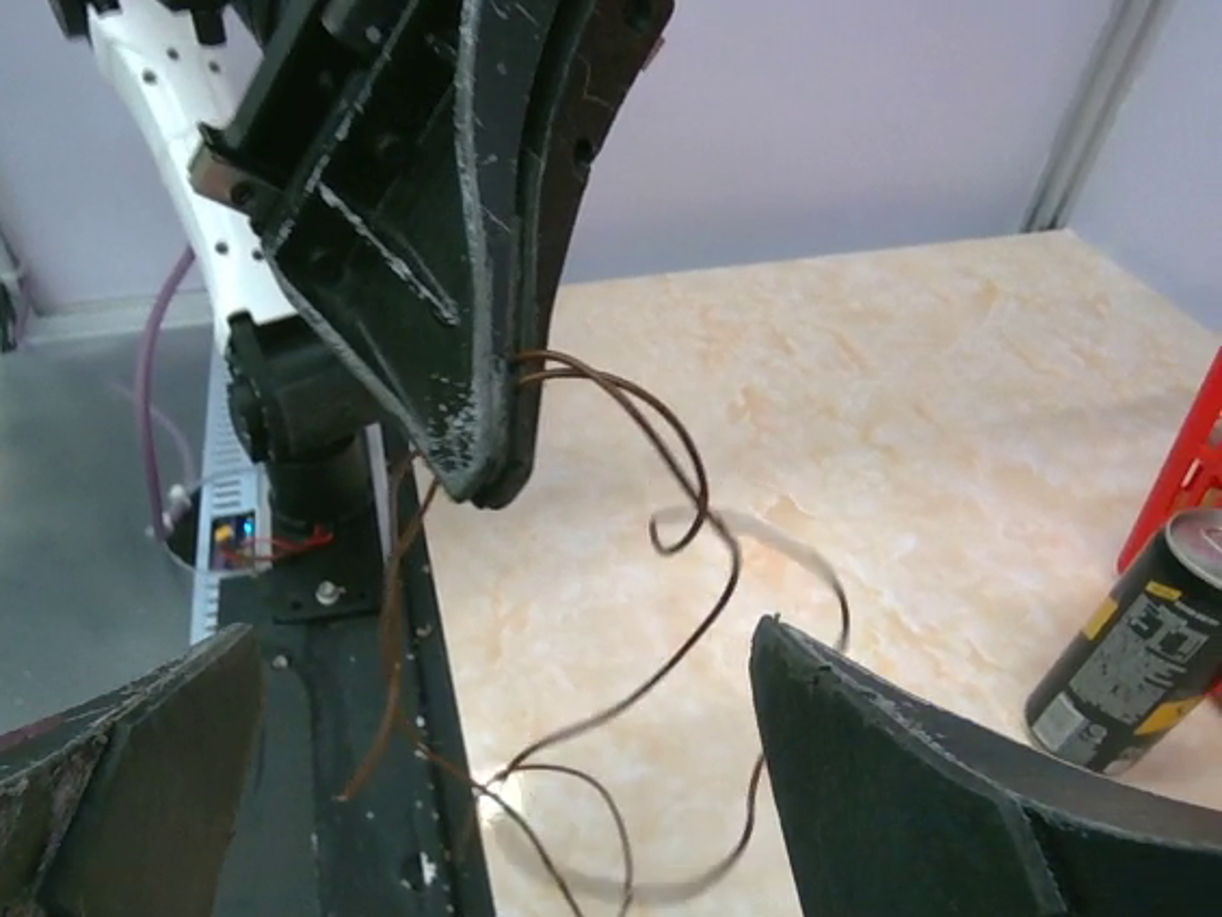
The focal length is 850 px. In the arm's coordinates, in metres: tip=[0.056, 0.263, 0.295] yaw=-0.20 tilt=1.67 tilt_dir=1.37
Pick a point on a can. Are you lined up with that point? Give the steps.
Can: at (1143, 660)
Where the gripper would land if lowered vertically: below the picture
Offset right in the picture ~ 0.284 m
Offset up in the picture ~ 0.133 m
Picture right, in the arm's axes = (cos(yaw), sin(yaw)) = (cos(-0.20), sin(-0.20)) = (0.980, -0.199)
Picture up, in the arm's axes = (-sin(yaw), cos(yaw)) = (0.199, 0.980)
Move = offset right * picture right + offset up * picture up = 0.284 * (0.980, -0.199) + 0.133 * (0.199, 0.980) = (0.305, 0.074) m
Target = tip + move = (0.056, 0.263) + (0.305, 0.074) = (0.361, 0.337) m
Distance to move = sqrt(0.305**2 + 0.074**2) = 0.314 m
Lined up (within 0.02 m)? 0.314 >= 0.02, so no
